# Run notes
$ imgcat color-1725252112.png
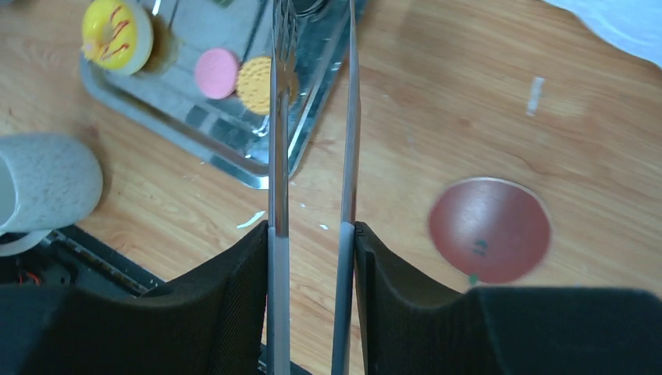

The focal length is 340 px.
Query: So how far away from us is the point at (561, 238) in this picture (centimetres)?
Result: About 24.1 centimeters
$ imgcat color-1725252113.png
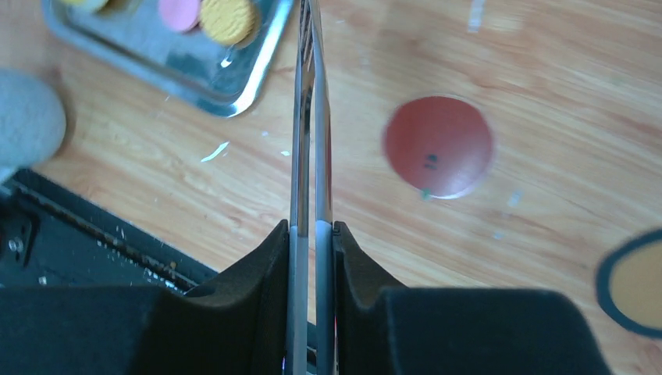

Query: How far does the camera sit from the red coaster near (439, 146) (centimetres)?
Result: About 26.9 centimeters
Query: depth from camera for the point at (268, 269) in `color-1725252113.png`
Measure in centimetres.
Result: About 8.9 centimeters
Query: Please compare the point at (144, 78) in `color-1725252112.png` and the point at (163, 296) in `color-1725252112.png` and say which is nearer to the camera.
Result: The point at (163, 296) in `color-1725252112.png`
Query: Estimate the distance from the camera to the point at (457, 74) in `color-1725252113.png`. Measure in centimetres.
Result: About 25.9 centimeters
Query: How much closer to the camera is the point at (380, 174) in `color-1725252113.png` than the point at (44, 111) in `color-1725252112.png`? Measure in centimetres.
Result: 9.8 centimeters
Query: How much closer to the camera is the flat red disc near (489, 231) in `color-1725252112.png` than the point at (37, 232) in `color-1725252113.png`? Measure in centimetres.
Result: 13.4 centimeters
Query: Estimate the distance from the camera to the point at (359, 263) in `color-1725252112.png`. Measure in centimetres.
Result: About 10.9 centimeters
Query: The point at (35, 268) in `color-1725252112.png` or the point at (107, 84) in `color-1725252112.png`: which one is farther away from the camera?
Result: The point at (35, 268) in `color-1725252112.png`
